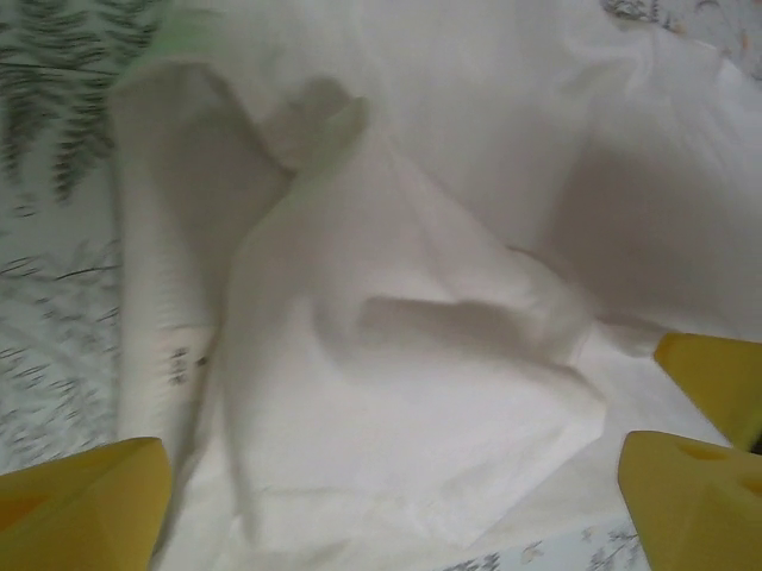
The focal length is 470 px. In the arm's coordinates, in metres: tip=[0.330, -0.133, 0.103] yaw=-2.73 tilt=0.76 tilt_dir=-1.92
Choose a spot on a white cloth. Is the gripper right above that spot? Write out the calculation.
White cloth: at (549, 131)
Where the gripper would land: (283, 408)
Offset right in the image ≈ 0.161 m
Offset up in the image ≈ 0.132 m
Image right, in the arm's axes = (cos(yaw), sin(yaw)) = (cos(-2.73), sin(-2.73)) = (-0.916, -0.400)
Image up, in the arm's axes = (-sin(yaw), cos(yaw)) = (0.400, -0.916)
Move = offset right * image right + offset up * image up = 0.161 * (-0.916, -0.400) + 0.132 * (0.400, -0.916) = (-0.095, -0.185) m
Target = tip + move = (0.330, -0.133) + (-0.095, -0.185) = (0.235, -0.318) m
Length of the move = sqrt((-0.095)^2 + (-0.185)^2) = 0.208 m
Lined up (within 0.02 m)? 0.208 >= 0.02, so no
